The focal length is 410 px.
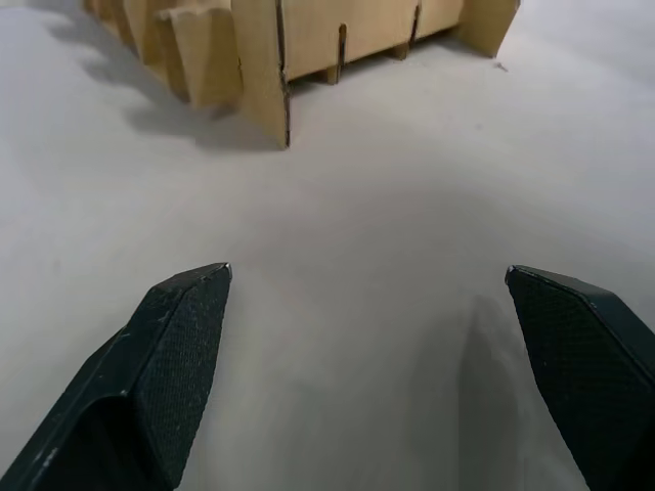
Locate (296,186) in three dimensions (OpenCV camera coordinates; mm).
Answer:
(-10, -19, 129)

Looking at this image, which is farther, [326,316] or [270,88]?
[270,88]

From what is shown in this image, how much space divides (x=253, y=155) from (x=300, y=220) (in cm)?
3.5

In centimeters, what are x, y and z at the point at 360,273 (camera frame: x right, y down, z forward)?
(0.9, 0.7, 10.9)

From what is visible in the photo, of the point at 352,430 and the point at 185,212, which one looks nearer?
the point at 352,430

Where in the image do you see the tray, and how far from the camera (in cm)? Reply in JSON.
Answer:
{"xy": [308, 41], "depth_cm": 15.0}

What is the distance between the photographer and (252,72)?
13.4 cm

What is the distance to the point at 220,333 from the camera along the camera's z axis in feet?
0.313

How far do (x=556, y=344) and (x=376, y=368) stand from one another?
3.8cm

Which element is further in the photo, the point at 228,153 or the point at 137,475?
the point at 228,153

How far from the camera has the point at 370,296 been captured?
0.344ft

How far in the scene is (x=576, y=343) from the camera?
0.073 m

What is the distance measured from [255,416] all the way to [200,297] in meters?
0.028

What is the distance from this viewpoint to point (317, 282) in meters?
0.107

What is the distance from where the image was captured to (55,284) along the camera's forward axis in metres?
0.100

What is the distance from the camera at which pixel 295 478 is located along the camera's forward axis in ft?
0.256

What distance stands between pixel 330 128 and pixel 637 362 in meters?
0.116

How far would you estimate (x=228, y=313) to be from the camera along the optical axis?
0.327ft
